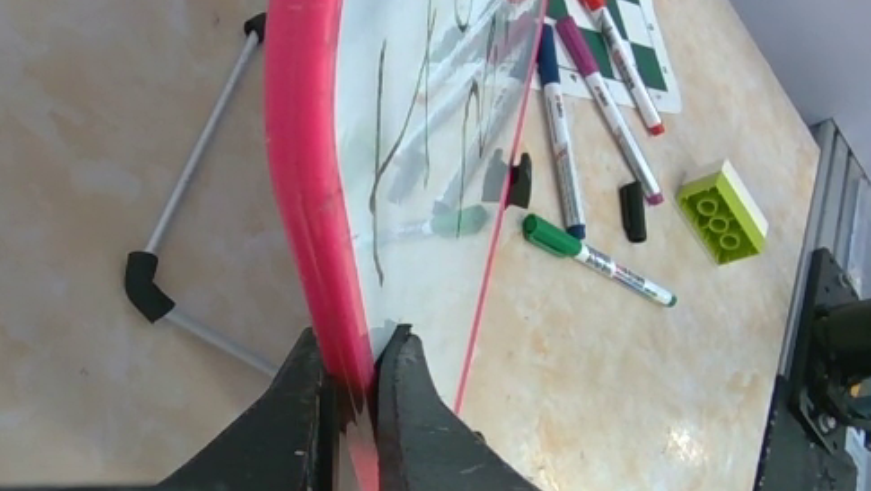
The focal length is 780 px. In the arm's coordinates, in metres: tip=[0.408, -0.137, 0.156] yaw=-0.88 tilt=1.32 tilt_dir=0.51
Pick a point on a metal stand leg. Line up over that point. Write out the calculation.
Metal stand leg: pixel (153, 303)
Going straight down, the gripper lands at: (107, 448)
Gap right in the picture ≈ 0.009 m
Gap up in the picture ≈ 0.051 m
Picture right, in the arm's axes = (cos(yaw), sin(yaw)) = (cos(-0.88), sin(-0.88)) = (0.637, -0.771)
Picture up, in the arm's axes = (-sin(yaw), cos(yaw)) = (0.771, 0.637)
Move = gap right × picture right + gap up × picture up = 0.009 × (0.637, -0.771) + 0.051 × (0.771, 0.637) = (0.045, 0.026) m
Goal = tip + move = (0.408, -0.137) + (0.045, 0.026) = (0.453, -0.111) m
Length of the move = √(0.045² + 0.026²) = 0.052 m
Lined up to begin with (within 0.02 m)? 0.052 ≥ 0.02, so no
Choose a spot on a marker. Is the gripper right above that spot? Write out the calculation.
Marker: pixel (539, 231)
Going straight down, the gripper lands at: (107, 448)
Gap right in the picture ≈ 0.227 m
Gap up in the picture ≈ 0.138 m
Picture right, in the arm's axes = (cos(yaw), sin(yaw)) = (cos(-0.88), sin(-0.88)) = (0.637, -0.771)
Picture up, in the arm's axes = (-sin(yaw), cos(yaw)) = (0.771, 0.637)
Move = gap right × picture right + gap up × picture up = 0.227 × (0.637, -0.771) + 0.138 × (0.771, 0.637) = (0.251, -0.087) m
Goal = tip + move = (0.408, -0.137) + (0.251, -0.087) = (0.659, -0.224) m
Length of the move = √(0.251² + (-0.087)²) = 0.266 m
Lined up (within 0.02 m)? 0.266 ≥ 0.02, so no
